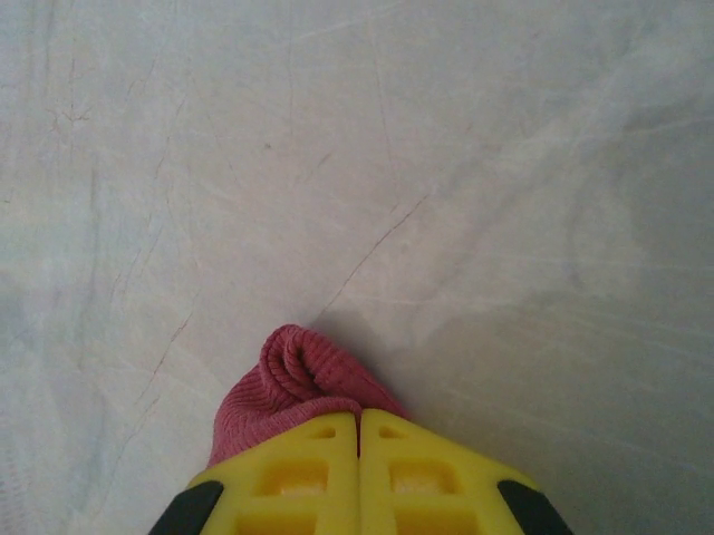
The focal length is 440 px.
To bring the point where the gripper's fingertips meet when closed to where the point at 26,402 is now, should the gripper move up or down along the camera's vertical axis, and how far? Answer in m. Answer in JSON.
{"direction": "down", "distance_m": 0.043}

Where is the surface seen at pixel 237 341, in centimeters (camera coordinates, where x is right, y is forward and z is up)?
(-3.3, 12.6, -2.1)

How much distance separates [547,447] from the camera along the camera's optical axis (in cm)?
7.9

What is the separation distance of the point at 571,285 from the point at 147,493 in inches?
7.20

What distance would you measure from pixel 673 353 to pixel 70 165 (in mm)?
197

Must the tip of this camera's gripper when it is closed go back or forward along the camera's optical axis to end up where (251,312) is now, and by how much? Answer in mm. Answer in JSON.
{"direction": "forward", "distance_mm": 28}

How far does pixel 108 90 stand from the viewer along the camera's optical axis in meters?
0.145

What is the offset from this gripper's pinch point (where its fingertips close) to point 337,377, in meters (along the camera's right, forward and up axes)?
(-0.005, 0.004, 0.011)

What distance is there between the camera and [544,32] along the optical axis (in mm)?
68

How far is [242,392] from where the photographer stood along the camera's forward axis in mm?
115

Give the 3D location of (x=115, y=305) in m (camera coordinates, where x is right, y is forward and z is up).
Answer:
(-0.091, 0.167, -0.014)

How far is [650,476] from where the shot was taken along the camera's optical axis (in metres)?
0.070

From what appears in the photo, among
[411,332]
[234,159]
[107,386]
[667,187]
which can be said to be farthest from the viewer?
[107,386]

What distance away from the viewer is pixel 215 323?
131 millimetres

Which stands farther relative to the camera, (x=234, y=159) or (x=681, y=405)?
(x=234, y=159)

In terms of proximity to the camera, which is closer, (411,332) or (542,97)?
(542,97)

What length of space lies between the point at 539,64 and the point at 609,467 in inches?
2.66

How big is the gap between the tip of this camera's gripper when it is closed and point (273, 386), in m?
0.025

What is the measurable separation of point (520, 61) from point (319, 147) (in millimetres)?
44

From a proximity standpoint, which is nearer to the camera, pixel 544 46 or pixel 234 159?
pixel 544 46

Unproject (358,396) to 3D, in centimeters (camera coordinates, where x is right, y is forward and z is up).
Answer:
(0.2, 9.6, -2.8)

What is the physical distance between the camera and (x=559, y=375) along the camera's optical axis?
75 millimetres

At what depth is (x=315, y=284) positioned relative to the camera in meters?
0.105

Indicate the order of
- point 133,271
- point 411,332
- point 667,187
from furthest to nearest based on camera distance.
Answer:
point 133,271
point 411,332
point 667,187

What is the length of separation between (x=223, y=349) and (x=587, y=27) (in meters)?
0.116

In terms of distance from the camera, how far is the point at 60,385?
0.706ft
